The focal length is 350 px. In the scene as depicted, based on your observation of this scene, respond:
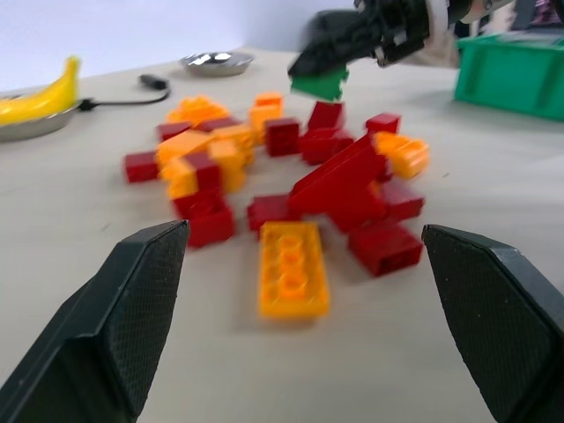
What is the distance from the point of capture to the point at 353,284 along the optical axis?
0.703ft

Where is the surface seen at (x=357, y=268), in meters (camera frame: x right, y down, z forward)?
(0.050, 0.036, 0.227)

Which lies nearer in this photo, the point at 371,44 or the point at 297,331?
the point at 297,331

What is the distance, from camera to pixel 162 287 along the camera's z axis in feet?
0.265

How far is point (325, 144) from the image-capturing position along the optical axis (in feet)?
1.066

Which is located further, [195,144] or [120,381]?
[195,144]

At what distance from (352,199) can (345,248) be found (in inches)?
1.47

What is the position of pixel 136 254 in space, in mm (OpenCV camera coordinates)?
(-29, 9, 71)

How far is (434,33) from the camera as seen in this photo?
257 mm

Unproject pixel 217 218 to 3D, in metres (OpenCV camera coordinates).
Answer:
(-0.042, 0.004, 0.232)

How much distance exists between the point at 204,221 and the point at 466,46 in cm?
48.0

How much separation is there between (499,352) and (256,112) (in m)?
0.355

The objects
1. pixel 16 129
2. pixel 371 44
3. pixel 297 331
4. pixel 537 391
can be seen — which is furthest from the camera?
pixel 16 129

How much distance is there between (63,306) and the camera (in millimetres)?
61

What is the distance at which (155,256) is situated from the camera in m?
0.076

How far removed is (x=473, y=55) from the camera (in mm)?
493

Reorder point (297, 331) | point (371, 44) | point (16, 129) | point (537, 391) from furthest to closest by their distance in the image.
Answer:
point (16, 129) → point (371, 44) → point (297, 331) → point (537, 391)

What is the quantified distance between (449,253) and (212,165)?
20.6 centimetres

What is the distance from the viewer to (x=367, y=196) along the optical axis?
226mm

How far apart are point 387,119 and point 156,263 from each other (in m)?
0.323

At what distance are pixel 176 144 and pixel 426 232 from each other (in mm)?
238

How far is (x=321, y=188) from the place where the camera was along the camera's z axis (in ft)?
0.749

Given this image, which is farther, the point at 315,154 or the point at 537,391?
the point at 315,154
